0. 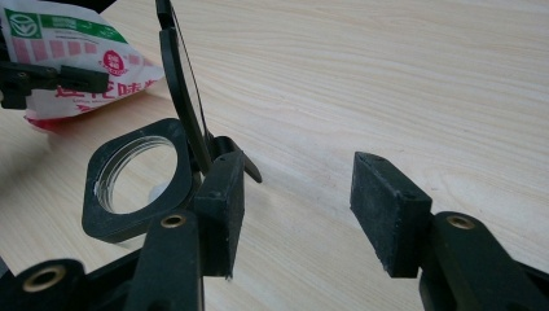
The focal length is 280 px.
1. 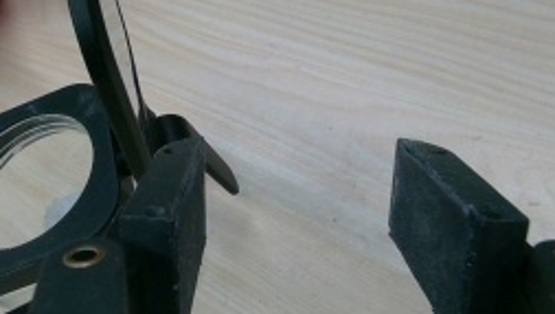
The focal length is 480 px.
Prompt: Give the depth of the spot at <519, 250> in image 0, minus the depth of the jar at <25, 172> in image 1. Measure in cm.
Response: -9.9 centimetres

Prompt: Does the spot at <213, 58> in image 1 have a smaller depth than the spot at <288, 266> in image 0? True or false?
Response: False

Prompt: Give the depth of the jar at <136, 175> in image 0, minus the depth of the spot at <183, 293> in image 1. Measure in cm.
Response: 20.7 centimetres

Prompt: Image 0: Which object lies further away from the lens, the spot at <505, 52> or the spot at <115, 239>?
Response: The spot at <505, 52>

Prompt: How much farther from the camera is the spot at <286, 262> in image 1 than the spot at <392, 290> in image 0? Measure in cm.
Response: 3.9 centimetres

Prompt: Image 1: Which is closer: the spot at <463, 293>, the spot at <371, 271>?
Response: The spot at <463, 293>

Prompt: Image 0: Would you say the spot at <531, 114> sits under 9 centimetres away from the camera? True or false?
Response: False

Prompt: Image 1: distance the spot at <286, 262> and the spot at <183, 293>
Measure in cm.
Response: About 15.0 centimetres

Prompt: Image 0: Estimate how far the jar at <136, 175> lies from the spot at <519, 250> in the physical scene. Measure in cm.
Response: About 31.9 centimetres

